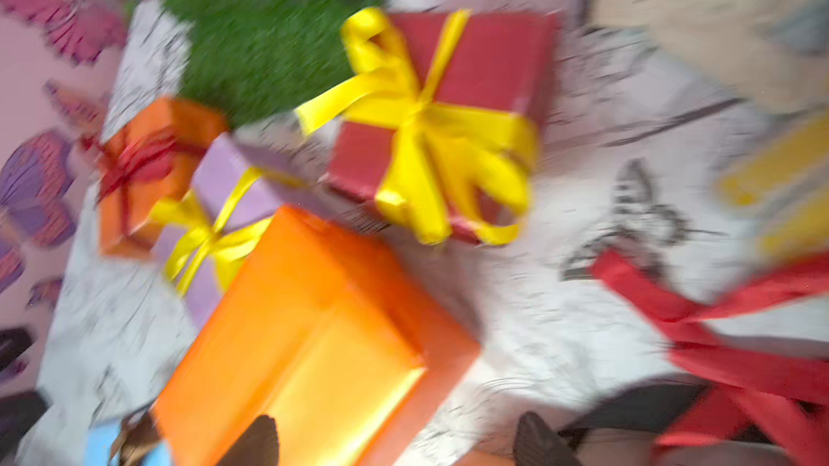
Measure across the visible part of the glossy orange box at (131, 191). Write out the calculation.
Real size ~ 17.6 cm
Endpoints: (99, 244), (187, 100)
Size in the image = sqrt((187 - 99)**2 + (244 - 100)**2) = 169 px
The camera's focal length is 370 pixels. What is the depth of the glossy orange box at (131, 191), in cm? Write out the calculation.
Distance = focal length * real size / size in the image = 370 * 17.6 / 169 = 38.5 cm
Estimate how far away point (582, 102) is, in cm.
27.6
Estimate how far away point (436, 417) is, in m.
0.28
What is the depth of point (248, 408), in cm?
22.8
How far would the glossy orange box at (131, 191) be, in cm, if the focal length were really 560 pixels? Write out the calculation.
Distance = focal length * real size / size in the image = 560 * 17.6 / 169 = 58.3 cm
